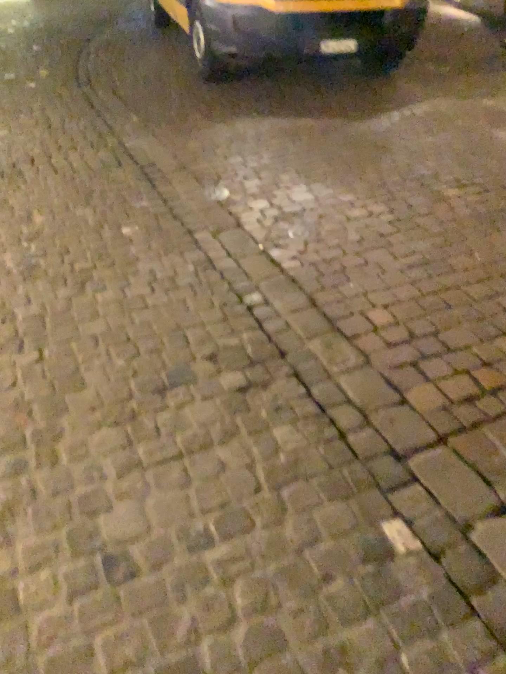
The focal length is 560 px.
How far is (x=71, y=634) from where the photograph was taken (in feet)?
3.92

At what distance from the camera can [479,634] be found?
121 centimetres

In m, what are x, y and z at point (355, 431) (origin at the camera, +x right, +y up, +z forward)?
(0.31, -0.31, 1.70)

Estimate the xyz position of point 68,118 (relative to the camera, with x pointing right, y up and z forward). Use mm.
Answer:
(-1509, 1740, 4648)

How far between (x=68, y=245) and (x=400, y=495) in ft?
6.48

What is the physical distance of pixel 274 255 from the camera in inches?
103

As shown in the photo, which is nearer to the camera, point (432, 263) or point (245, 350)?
point (245, 350)

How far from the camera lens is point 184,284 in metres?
2.42

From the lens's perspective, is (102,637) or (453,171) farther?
(453,171)

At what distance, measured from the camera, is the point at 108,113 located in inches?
188

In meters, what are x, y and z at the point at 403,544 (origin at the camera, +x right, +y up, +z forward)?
(0.37, -0.53, 1.38)

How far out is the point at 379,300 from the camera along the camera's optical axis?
228cm

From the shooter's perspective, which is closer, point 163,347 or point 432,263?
point 163,347

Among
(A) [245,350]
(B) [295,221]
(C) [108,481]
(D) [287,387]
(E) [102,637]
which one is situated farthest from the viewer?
(B) [295,221]

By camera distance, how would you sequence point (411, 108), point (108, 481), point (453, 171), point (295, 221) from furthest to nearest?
point (411, 108) > point (453, 171) > point (295, 221) > point (108, 481)

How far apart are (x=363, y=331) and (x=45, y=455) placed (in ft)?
3.86

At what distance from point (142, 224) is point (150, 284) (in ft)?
2.13

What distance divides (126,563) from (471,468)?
95cm

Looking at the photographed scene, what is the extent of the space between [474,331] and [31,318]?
1.68 meters

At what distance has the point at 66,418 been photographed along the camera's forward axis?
1.74 metres

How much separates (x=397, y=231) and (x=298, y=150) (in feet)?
4.45

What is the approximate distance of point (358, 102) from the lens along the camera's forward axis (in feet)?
15.8

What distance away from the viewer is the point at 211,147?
12.9ft
